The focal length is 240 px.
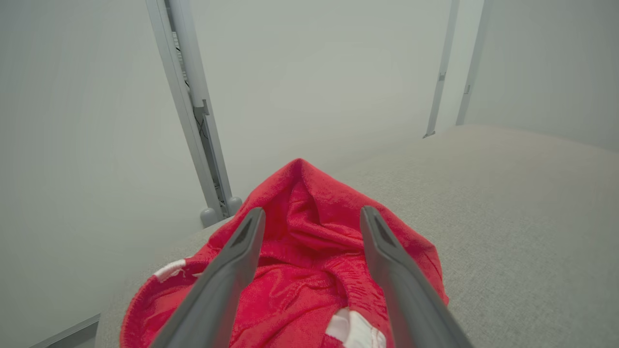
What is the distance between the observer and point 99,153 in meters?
0.37

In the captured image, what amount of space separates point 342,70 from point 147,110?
0.45m

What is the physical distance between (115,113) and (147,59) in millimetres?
98

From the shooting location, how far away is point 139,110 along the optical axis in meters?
0.38

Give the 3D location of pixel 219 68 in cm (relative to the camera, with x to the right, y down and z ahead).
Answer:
(-16.9, -23.3, 44.0)

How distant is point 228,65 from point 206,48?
4.5cm

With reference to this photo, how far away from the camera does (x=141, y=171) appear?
1.381 ft

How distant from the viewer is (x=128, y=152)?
1.303ft

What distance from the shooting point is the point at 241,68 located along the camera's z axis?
0.46 metres

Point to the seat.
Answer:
(508, 203)

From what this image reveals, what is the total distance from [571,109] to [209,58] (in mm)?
1054

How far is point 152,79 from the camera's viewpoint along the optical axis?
0.38 metres

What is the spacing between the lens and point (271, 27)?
0.46m

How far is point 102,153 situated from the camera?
37.6cm

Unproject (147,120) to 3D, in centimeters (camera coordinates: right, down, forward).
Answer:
(-27.5, -12.4, 39.6)

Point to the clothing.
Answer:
[300,252]
